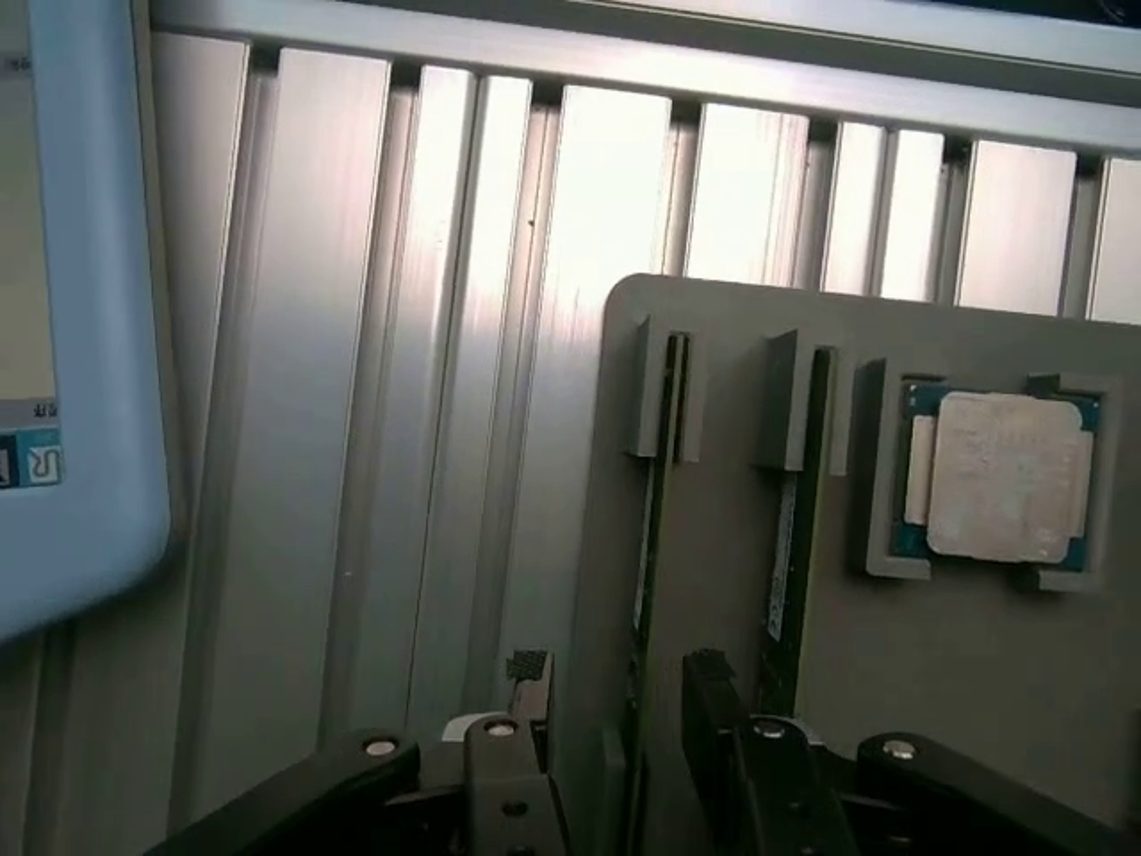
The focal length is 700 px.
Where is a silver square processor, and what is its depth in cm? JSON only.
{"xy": [1008, 450], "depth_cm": 18.1}
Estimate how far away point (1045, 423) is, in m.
0.182
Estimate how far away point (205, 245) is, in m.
0.196
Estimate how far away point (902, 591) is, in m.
0.194
